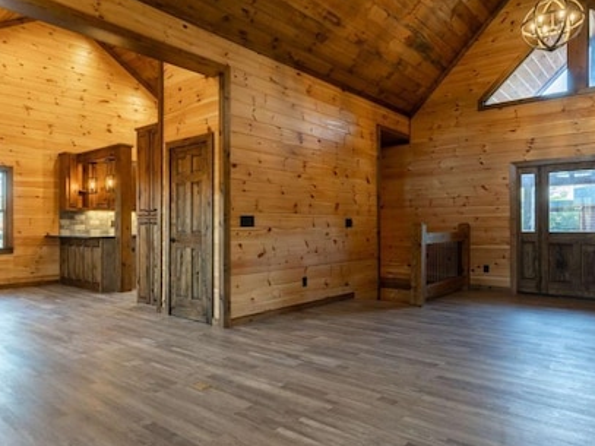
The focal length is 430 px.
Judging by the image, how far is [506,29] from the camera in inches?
276

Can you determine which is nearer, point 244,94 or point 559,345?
point 559,345

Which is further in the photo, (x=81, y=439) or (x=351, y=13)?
(x=351, y=13)

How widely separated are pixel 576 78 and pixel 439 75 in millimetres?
2005

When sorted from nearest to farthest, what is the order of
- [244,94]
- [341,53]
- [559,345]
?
[559,345] → [244,94] → [341,53]

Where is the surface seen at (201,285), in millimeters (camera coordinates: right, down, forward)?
(-1128, 729, 4953)

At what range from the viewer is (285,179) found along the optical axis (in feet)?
18.1

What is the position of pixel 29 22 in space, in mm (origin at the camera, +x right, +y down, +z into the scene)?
(-4950, -3700, 7778)

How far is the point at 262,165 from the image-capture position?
5.17 m

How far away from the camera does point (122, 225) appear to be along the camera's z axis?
7.43 meters

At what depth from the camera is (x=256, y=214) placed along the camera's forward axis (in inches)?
200

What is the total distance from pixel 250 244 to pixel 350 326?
4.76 ft

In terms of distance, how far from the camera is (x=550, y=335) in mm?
4384

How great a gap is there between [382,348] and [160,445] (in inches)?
90.1

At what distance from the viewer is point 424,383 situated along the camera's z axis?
9.87 ft

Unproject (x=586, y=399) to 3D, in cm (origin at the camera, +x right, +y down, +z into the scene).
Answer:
(180, 111, 276)

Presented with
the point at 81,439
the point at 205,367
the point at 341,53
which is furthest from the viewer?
the point at 341,53

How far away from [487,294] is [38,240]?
8047mm

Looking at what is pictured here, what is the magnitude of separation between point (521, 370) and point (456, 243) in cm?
428

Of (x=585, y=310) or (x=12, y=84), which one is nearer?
(x=585, y=310)

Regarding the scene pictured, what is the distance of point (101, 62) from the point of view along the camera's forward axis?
8977mm

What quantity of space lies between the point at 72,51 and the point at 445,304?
330 inches

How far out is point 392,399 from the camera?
107 inches
